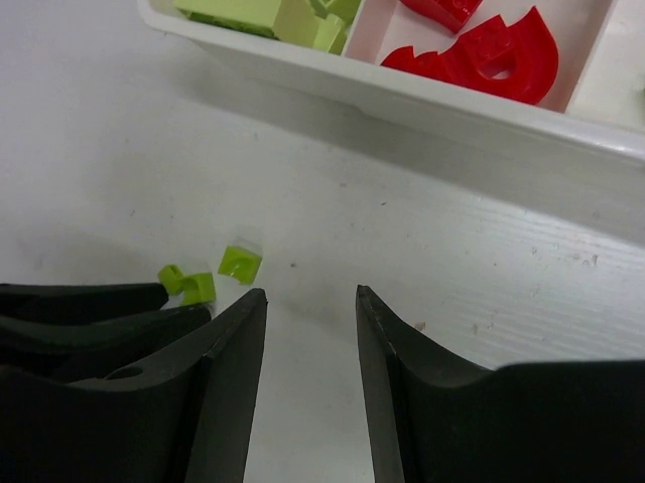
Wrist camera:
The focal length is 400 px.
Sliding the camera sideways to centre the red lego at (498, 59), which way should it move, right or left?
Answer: right
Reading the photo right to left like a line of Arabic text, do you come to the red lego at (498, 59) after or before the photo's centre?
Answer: before
